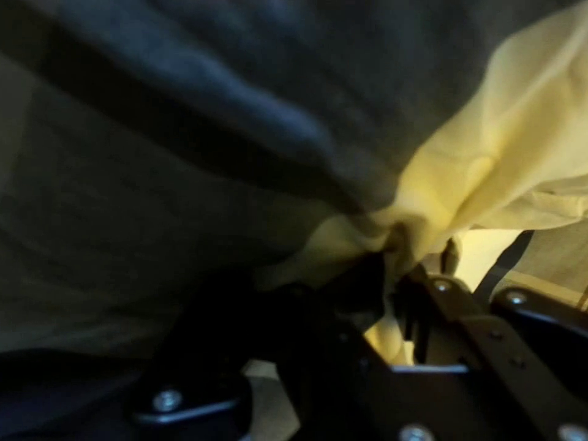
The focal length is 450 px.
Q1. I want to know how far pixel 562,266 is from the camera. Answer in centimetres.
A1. I'd estimate 35.9 centimetres.

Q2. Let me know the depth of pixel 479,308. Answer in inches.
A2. Roughly 4.6 inches from the viewpoint.

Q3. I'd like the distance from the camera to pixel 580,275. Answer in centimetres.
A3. Roughly 36.3 centimetres from the viewpoint.

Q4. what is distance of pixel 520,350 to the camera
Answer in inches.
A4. The camera is 3.6 inches from pixel 520,350.

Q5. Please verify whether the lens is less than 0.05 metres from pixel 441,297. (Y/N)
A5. N

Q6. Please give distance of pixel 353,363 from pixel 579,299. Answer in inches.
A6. Estimated: 14.2 inches.

